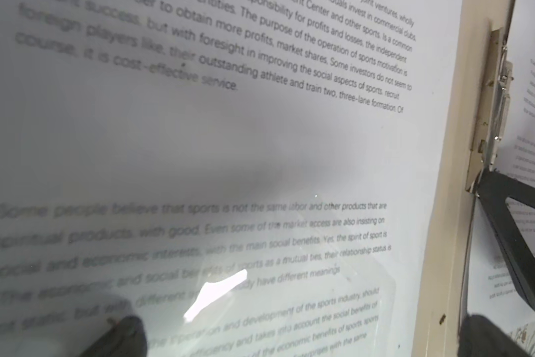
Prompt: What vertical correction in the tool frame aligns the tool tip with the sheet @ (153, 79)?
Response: 2.4 inches up

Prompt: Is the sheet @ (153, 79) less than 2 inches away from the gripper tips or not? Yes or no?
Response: no

